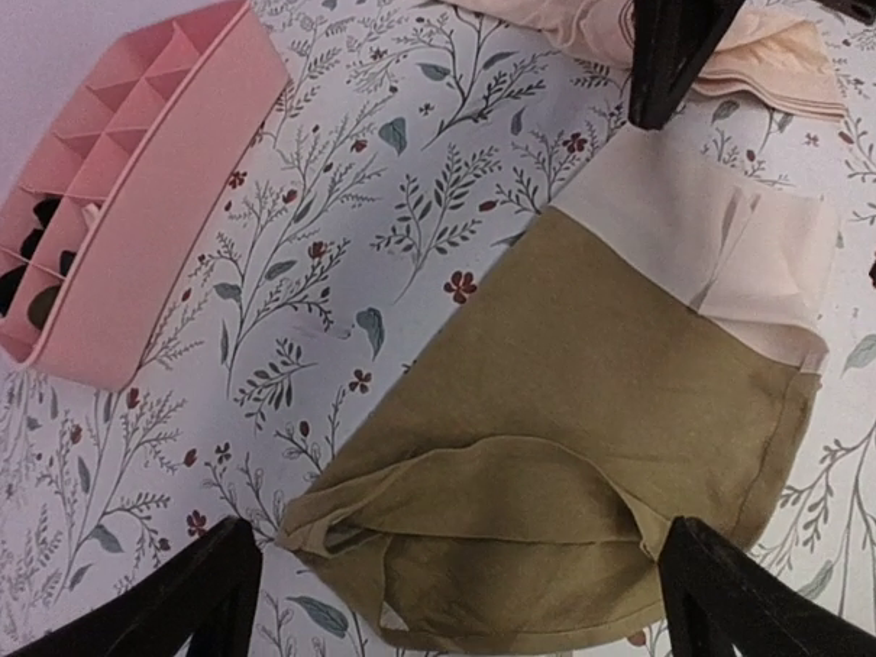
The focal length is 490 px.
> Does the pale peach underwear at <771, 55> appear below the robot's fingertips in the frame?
No.
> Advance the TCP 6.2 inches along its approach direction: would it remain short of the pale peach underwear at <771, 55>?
Yes.
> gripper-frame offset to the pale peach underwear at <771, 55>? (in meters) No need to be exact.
Right: 0.20 meters, up: 0.12 meters, forward: 0.23 meters.
